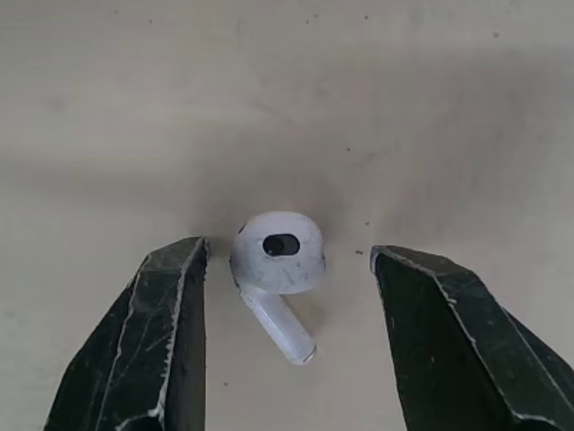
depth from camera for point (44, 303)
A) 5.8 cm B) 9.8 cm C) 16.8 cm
B) 9.8 cm
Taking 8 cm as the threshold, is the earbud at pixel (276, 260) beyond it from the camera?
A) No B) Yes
B) Yes
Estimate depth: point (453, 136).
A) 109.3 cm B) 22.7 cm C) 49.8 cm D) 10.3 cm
D) 10.3 cm
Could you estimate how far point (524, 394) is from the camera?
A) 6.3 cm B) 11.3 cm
A) 6.3 cm
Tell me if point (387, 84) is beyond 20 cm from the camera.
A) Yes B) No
B) No
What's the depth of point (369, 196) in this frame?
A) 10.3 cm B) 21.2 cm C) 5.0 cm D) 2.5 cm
A) 10.3 cm
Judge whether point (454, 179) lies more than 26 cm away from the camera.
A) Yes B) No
B) No
